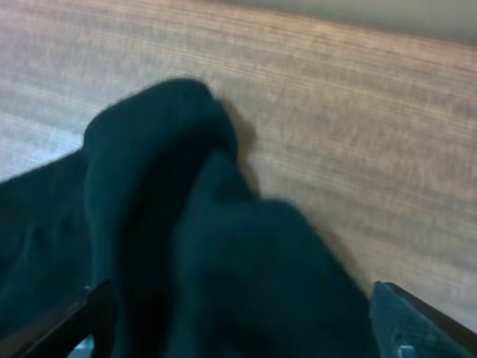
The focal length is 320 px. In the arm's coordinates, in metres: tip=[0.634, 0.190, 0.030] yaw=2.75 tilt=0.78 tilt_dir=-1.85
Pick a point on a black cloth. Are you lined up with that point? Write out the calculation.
Black cloth: at (139, 214)
Spot straight below the gripper: (259, 295)
Error right in the picture: about -0.050 m
Error up in the picture: about 0.031 m
Picture right, in the arm's axes = (cos(yaw), sin(yaw)) = (cos(2.75), sin(2.75)) = (-0.924, 0.382)
Picture up, in the arm's axes = (-sin(yaw), cos(yaw)) = (-0.382, -0.924)
Move = error right * picture right + error up * picture up = -0.050 * (-0.924, 0.382) + 0.031 * (-0.382, -0.924) = (0.034, -0.048) m
Target = tip + move = (0.634, 0.190) + (0.034, -0.048) = (0.668, 0.142) m
Length of the move = sqrt(0.034^2 + (-0.048)^2) = 0.059 m
Lined up (within 0.02 m)? 0.059 >= 0.02, so no
